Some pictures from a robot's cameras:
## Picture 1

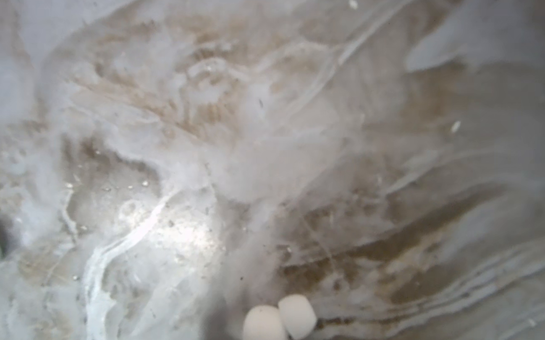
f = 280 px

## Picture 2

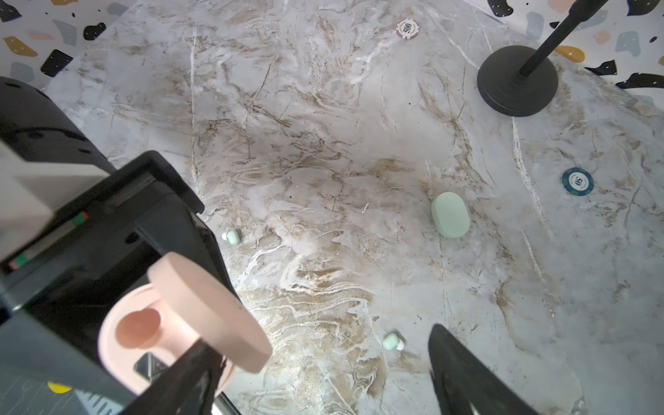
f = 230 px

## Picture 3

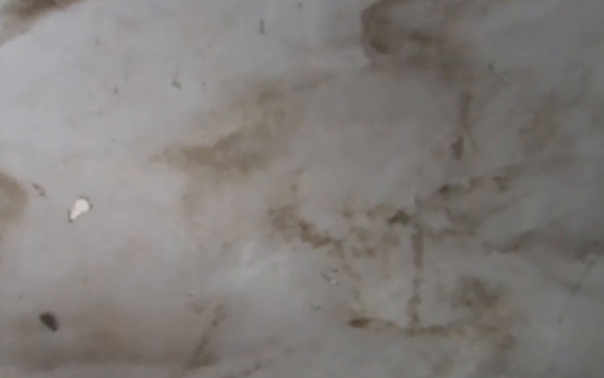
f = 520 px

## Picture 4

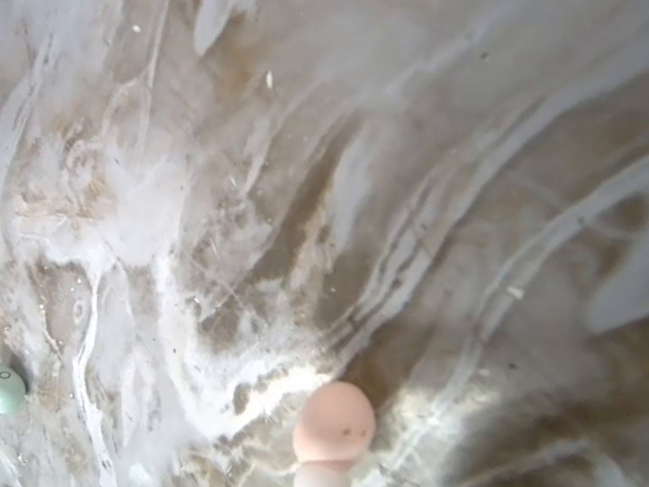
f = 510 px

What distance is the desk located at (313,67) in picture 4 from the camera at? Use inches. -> 4.1
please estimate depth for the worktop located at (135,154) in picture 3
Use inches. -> 3.4
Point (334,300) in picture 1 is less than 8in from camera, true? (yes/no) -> Yes.
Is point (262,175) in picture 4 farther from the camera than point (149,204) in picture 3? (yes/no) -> Yes.
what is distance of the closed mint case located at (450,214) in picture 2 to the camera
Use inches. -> 12.5
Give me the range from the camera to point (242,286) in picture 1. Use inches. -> 3.6
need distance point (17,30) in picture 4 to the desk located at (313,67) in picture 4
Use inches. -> 3.9
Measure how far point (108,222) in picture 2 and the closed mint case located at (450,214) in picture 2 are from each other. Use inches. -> 13.5
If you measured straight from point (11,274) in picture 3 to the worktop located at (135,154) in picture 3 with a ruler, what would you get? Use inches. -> 1.1
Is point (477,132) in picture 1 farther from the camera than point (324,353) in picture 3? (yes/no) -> No.
